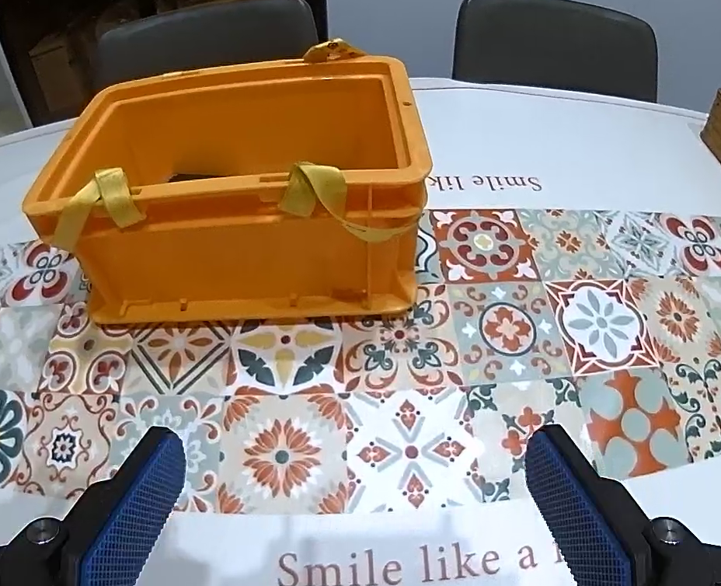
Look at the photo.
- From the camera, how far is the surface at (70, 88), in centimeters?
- Somewhere near 108.1 cm.
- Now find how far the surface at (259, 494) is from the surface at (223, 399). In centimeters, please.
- It's about 8.1 cm.
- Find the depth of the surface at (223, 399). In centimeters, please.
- 34.9 cm from the camera.
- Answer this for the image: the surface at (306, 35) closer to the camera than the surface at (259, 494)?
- No
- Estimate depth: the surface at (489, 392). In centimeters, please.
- Looks like 35.2 cm.
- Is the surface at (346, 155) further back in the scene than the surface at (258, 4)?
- No
